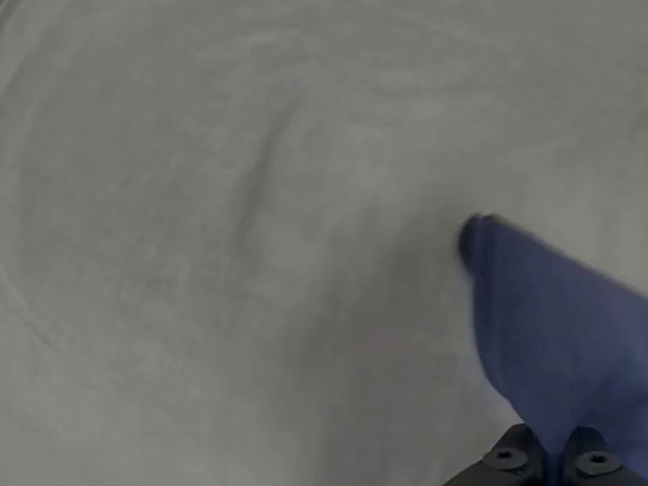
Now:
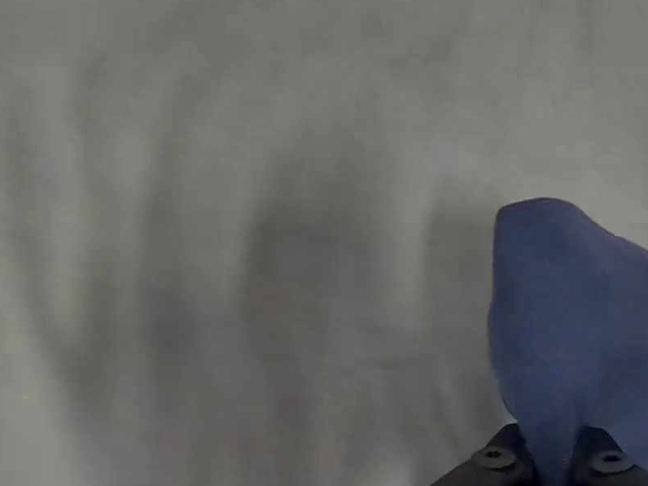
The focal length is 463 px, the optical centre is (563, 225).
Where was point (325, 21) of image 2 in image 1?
out of view
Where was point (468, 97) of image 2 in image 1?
out of view
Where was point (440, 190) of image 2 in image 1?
out of view
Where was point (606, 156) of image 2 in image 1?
out of view
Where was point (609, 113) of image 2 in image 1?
out of view
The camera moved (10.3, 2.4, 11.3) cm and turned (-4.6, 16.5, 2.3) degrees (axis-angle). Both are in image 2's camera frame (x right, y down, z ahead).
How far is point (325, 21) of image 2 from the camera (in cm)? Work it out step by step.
Same point in image 1: out of view, so can't triangulate
Estimated depth ≈ 20.4 cm
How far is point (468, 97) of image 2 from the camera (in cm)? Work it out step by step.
Same point in image 1: out of view, so can't triangulate
Estimated depth ≈ 23.4 cm
